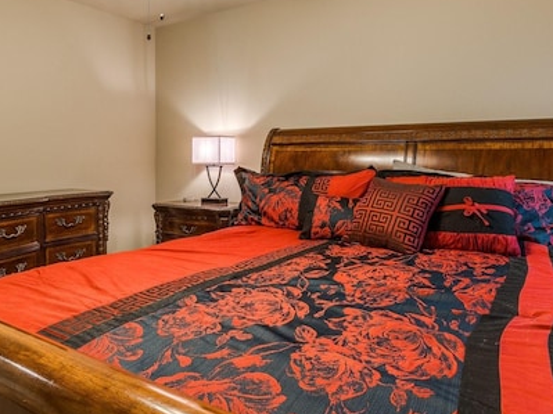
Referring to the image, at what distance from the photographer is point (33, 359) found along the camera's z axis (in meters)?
0.61

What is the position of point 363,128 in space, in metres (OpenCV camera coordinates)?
(0.63, -0.58, 3.06)

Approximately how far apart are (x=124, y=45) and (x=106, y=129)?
2.80ft

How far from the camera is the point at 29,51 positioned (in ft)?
10.5

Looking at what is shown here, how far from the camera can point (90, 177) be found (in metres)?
3.79

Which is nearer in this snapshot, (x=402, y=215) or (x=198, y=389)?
(x=198, y=389)

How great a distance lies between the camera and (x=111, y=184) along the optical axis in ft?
13.0

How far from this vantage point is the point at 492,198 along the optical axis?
6.56 ft

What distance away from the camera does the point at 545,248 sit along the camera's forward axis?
201 cm

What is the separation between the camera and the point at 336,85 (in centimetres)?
327

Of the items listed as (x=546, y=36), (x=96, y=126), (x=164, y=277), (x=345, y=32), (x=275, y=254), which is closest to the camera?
(x=164, y=277)

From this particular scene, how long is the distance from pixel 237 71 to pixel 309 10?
0.83m

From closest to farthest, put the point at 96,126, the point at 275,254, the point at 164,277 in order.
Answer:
the point at 164,277 < the point at 275,254 < the point at 96,126

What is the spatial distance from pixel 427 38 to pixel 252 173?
5.06ft

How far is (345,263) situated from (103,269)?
3.12ft

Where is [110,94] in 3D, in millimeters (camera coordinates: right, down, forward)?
(-1569, -1061, 3854)

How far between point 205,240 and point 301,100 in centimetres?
169

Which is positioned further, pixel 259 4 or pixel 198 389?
pixel 259 4

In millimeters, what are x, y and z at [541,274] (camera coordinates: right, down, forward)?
(954, 236, 1616)

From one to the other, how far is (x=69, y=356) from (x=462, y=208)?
6.06ft

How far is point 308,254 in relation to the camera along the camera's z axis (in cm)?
196

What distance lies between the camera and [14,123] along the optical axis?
3173mm

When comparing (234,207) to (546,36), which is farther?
(234,207)
